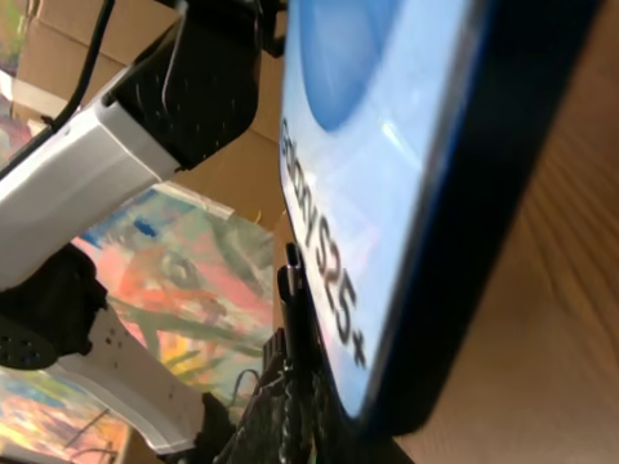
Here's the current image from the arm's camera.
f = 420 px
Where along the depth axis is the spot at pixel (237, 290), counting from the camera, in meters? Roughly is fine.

Roughly 1.18 meters from the viewpoint.

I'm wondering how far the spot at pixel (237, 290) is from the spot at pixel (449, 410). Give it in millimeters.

It's about 875 millimeters.

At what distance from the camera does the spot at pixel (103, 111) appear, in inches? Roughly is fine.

The camera is 9 inches from the spot at pixel (103, 111).

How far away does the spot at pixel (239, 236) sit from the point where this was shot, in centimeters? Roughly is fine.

About 106 centimeters from the camera.

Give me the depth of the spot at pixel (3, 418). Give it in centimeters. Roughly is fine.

The spot at pixel (3, 418) sits about 152 centimeters away.

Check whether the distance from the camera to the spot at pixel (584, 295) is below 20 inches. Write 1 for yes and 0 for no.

1

